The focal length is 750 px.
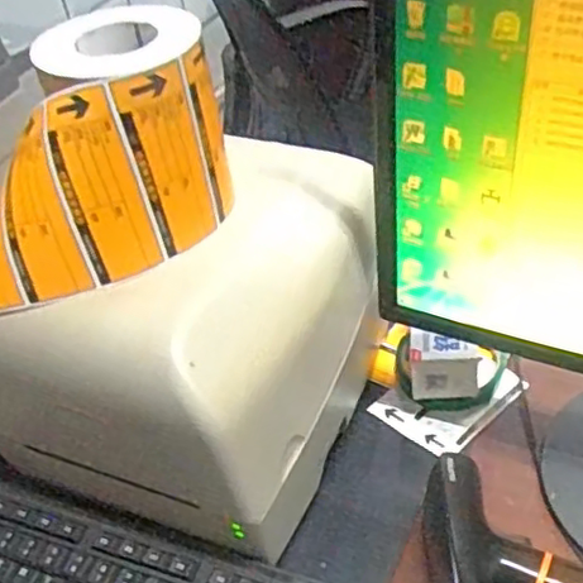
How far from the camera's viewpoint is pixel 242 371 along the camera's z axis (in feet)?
1.35

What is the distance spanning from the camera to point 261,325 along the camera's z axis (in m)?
0.42

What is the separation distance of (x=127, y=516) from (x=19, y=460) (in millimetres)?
82

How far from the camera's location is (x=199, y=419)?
39.3cm

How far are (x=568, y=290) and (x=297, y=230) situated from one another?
16.4 centimetres

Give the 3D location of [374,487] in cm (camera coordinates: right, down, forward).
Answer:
(5.9, 13.8, 51.5)

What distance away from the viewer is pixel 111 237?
0.41 meters

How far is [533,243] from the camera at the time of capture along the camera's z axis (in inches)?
16.83

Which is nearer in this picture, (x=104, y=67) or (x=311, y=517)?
(x=104, y=67)

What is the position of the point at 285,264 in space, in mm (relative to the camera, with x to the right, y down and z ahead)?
(-3, -14, 447)

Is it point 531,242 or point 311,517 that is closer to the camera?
point 531,242

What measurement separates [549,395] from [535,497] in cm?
9.1

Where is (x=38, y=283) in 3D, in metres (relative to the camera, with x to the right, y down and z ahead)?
(-0.133, -0.002, 0.414)

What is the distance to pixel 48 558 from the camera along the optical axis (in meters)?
0.47

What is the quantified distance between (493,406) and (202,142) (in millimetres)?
288

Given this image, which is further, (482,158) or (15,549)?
(15,549)

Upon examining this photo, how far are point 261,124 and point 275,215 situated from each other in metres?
0.76

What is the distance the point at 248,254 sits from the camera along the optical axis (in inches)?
17.16

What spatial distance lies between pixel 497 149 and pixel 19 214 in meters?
0.25

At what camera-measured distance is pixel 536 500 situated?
486 millimetres

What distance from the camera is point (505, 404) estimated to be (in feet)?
1.81
